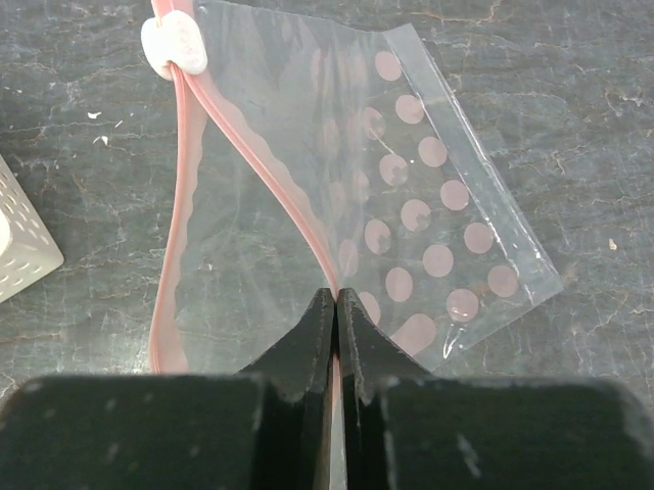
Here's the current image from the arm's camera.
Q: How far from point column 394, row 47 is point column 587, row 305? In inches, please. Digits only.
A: 11.0
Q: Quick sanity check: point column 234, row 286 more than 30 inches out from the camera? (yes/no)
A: No.
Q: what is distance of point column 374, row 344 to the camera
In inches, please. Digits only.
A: 3.7
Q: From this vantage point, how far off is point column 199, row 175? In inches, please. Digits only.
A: 14.3
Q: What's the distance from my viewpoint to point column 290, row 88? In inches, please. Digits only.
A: 15.1
